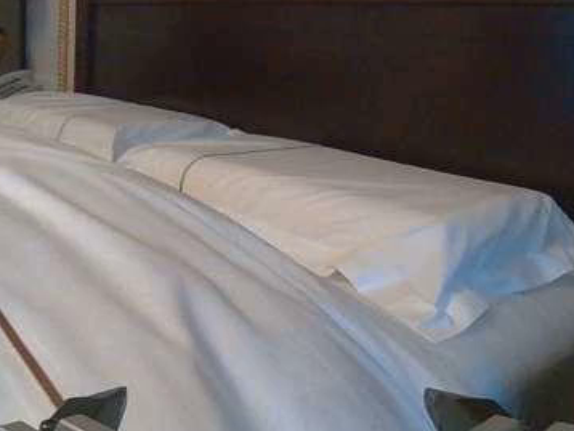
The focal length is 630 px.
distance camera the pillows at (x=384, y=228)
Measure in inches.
~30.9 in.
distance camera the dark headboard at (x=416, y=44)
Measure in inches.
~48.6 in.
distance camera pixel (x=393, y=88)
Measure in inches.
~50.4 in.
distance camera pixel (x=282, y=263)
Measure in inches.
~21.6 in.
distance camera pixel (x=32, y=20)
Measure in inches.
~98.2 in.
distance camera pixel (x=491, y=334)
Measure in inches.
~27.9 in.
